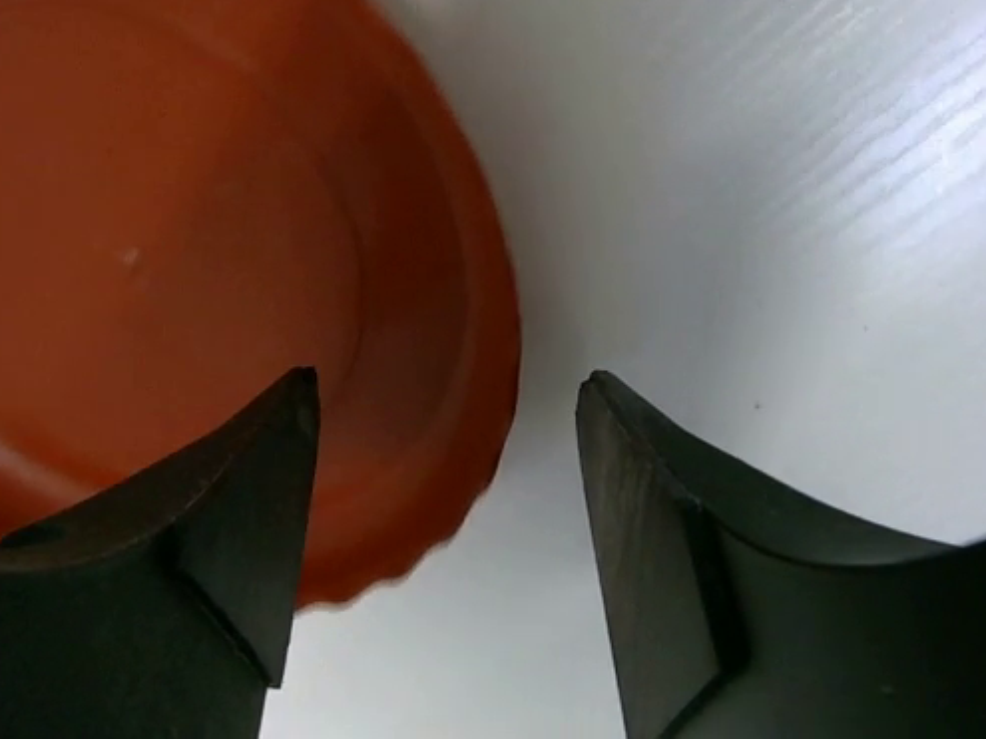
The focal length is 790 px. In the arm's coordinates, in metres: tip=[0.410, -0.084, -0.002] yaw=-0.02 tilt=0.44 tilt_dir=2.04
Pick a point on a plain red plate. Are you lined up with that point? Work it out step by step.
Plain red plate: at (136, 170)
Going straight down, the gripper lands at: (455, 364)
Gap right in the picture ≈ -0.062 m
Gap up in the picture ≈ 0.037 m
Picture right, in the arm's axes = (cos(yaw), sin(yaw)) = (cos(-0.02), sin(-0.02)) = (1.000, -0.020)
Picture up, in the arm's axes = (-sin(yaw), cos(yaw)) = (0.020, 1.000)
Move = gap right × picture right + gap up × picture up = -0.062 × (1.000, -0.020) + 0.037 × (0.020, 1.000) = (-0.061, 0.038) m
Goal = tip + move = (0.410, -0.084) + (-0.061, 0.038) = (0.349, -0.046) m
Length of the move = √((-0.061)² + 0.038²) = 0.072 m
Lined up (within 0.02 m)? 0.072 ≥ 0.02, so no
